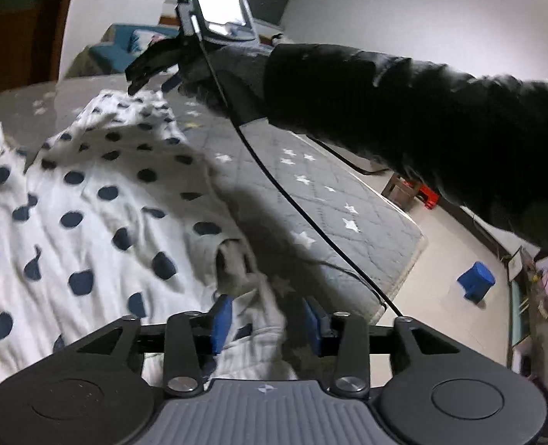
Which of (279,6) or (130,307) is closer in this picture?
(130,307)

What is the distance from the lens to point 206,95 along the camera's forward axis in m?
0.293

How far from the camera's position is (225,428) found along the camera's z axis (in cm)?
4.6

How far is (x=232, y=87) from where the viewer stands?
27.8 centimetres

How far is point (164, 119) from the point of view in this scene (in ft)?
1.298

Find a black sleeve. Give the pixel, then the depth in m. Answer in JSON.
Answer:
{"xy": [420, 115], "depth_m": 0.195}

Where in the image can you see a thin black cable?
(288, 196)

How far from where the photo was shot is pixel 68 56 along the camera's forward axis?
4.633 feet

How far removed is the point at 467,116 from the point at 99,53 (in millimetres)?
1831

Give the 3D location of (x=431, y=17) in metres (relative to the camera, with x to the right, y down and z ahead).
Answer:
(1.605, -2.097, 2.024)

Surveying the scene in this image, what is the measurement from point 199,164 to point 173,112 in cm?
17.8

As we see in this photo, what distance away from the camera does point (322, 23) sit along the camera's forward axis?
282.7 cm

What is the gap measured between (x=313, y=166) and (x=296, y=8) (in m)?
3.690

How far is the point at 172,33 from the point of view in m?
1.769

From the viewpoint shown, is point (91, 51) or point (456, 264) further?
point (456, 264)

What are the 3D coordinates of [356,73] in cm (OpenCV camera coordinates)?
(7.1, -12.9, 21.6)

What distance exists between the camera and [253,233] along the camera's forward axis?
0.259 meters

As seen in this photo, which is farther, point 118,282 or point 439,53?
point 439,53

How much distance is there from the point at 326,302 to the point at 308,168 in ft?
0.793
